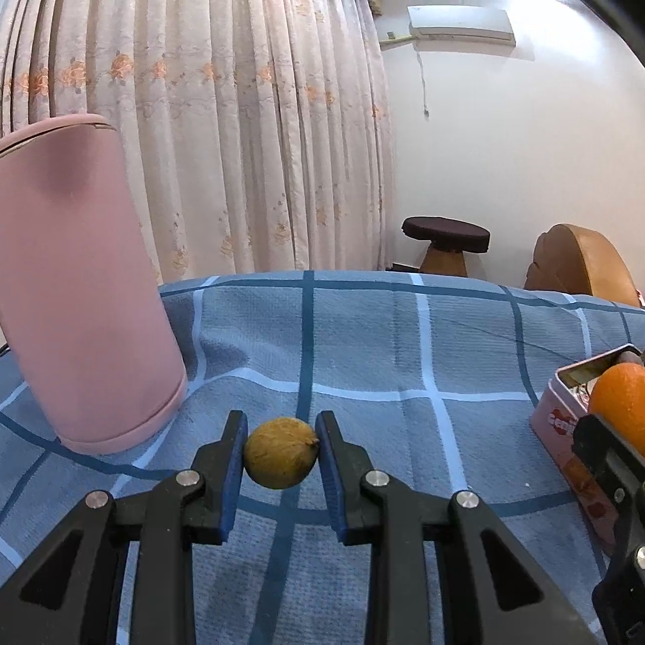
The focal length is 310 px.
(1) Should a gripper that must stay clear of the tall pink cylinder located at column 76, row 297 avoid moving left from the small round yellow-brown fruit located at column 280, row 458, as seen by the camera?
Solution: yes
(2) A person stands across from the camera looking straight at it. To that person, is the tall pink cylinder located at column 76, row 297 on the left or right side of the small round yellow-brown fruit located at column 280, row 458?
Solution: right
